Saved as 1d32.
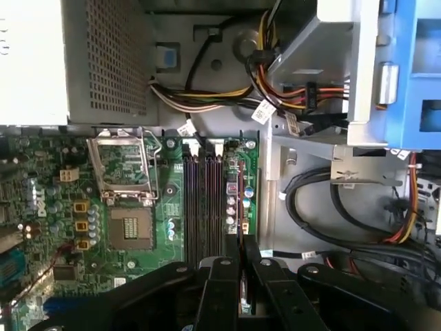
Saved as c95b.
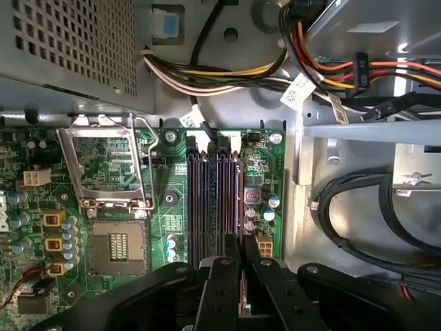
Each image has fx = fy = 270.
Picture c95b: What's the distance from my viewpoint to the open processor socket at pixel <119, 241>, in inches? 7.8 inches from the camera.
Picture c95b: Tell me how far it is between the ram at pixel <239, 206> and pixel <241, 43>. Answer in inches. That's roughly 4.4 inches.
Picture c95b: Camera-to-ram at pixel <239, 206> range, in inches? Close to 7.4 inches.
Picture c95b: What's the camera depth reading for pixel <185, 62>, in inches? I'd estimate 7.4 inches.
